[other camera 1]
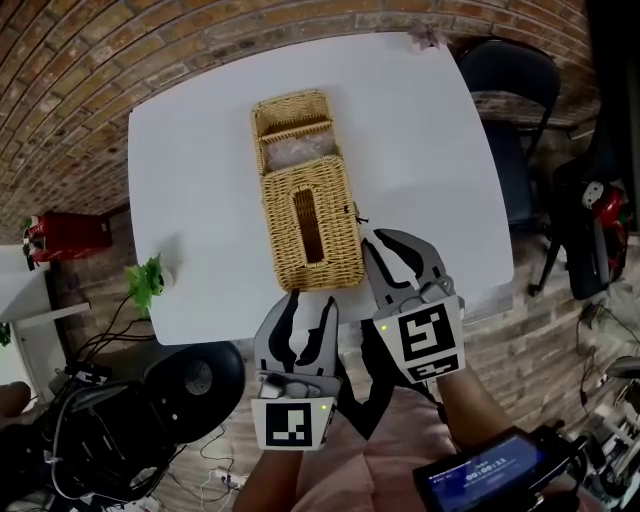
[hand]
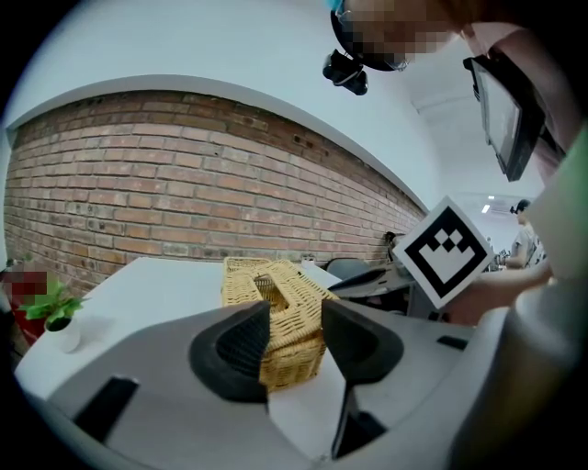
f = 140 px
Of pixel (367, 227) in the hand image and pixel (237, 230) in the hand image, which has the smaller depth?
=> Pixel (237, 230) in the hand image.
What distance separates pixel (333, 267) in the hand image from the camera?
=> 28.2 inches.
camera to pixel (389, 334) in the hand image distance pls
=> 1.7 inches.
